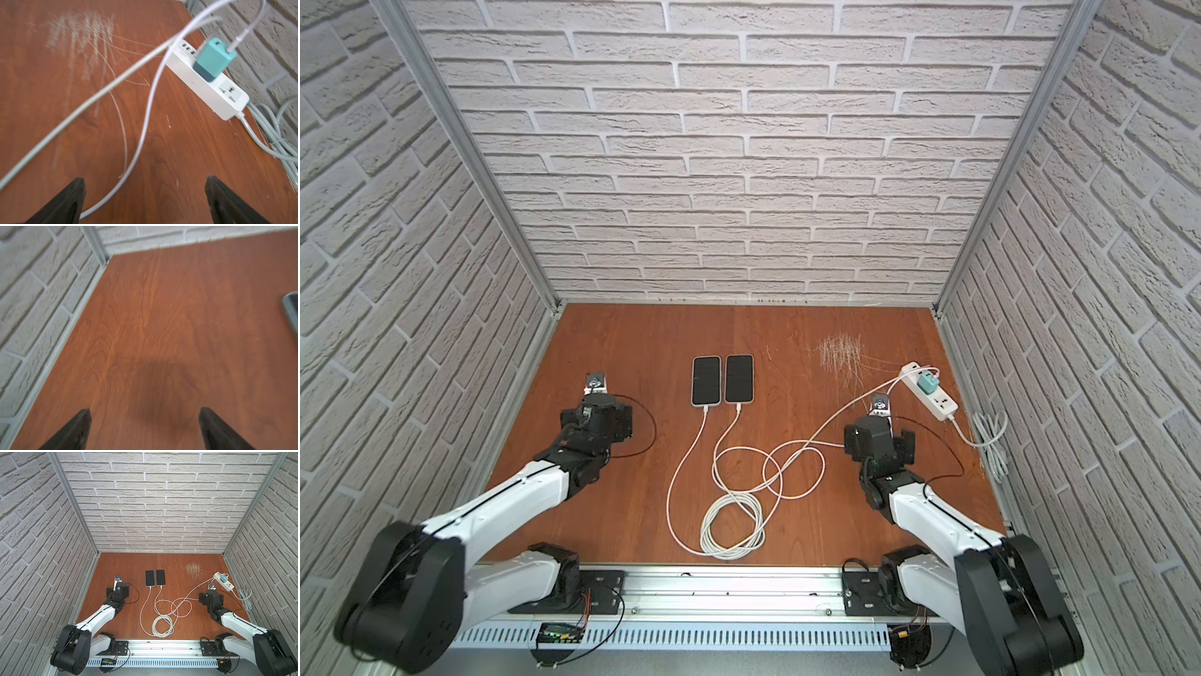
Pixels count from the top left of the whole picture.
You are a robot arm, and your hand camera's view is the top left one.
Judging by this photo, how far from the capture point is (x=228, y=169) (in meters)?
0.19

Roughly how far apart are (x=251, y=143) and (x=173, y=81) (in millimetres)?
170

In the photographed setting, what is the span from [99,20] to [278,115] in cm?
43.0

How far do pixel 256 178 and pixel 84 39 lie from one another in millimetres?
379

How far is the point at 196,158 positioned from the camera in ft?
0.62

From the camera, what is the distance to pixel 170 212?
15.2 centimetres

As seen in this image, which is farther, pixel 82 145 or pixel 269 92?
pixel 269 92

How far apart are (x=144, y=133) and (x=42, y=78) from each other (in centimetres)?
17.8

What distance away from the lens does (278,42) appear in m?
0.27

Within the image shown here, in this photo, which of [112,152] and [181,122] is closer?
[112,152]

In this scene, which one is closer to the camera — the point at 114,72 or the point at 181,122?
the point at 181,122

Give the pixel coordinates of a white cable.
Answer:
(148, 109)

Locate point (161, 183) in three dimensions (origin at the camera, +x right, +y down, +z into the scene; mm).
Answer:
(16, 85, 164)

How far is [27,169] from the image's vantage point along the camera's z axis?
5.54 inches

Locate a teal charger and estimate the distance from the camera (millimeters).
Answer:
(213, 59), 196 millimeters

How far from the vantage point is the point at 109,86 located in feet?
0.72

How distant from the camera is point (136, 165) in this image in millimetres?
168

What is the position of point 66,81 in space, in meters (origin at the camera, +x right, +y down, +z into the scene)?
(-0.133, -0.046, 0.205)

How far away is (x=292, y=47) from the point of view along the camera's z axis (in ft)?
0.83

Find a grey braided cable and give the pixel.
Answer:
(68, 117)
